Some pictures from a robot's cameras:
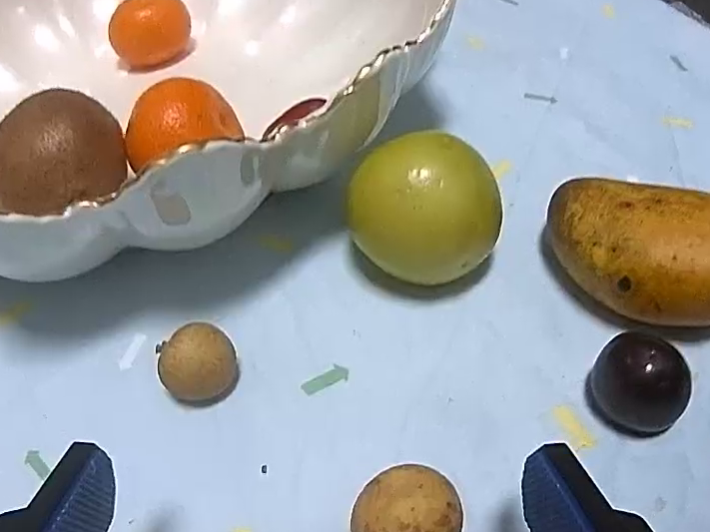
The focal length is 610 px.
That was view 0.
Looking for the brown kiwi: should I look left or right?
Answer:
Left
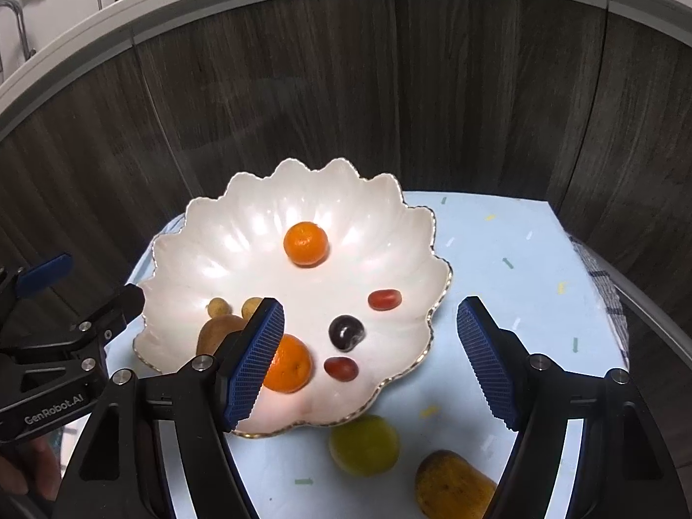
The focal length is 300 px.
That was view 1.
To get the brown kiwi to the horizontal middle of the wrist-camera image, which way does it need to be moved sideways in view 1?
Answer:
Right
